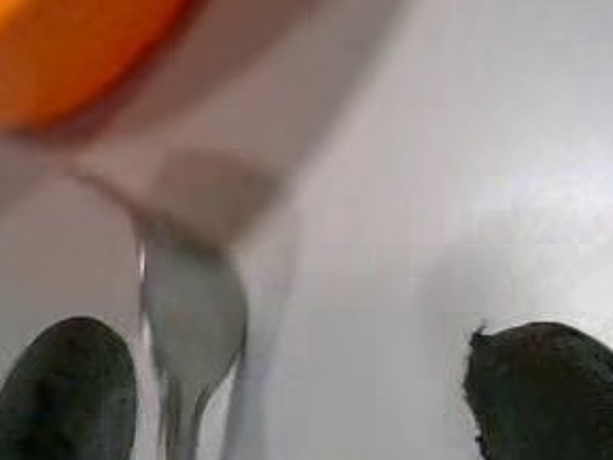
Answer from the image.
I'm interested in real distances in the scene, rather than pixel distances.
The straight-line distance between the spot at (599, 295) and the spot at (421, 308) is three centimetres.
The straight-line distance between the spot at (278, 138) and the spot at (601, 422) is eleven centimetres.
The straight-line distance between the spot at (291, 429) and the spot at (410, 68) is seven centimetres.
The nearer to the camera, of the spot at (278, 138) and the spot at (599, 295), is the spot at (599, 295).
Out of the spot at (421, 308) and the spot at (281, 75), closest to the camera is the spot at (421, 308).
